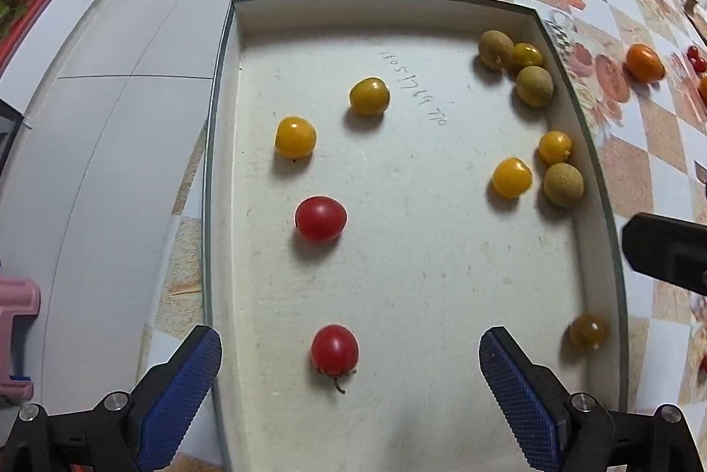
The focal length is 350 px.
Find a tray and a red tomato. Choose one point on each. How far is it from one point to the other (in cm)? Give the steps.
Tray: at (431, 261), depth ≈ 17.3 cm
Red tomato: at (319, 215), depth ≈ 15.7 cm
Offset in the image plane ≈ 6.0 cm
Depth offset = 17.3 - 15.7 = 1.6 cm
Straight-line distance = √(offset in the image plane² + depth offset²) = √(6.0² + 1.6²) = 6.2 cm
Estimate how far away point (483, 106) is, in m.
0.195
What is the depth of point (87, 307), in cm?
72.0
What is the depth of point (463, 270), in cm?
17.3
